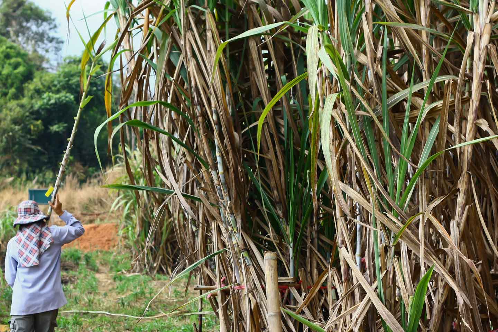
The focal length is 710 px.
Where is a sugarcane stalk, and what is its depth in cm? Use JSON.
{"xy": [226, 195], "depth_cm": 404.8}
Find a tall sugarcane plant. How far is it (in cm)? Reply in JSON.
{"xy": [84, 95], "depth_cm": 472.5}
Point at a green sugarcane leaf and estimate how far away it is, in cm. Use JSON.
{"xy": [386, 119], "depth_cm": 348.0}
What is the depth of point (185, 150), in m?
4.21
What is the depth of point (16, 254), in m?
6.85
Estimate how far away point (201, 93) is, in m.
3.95
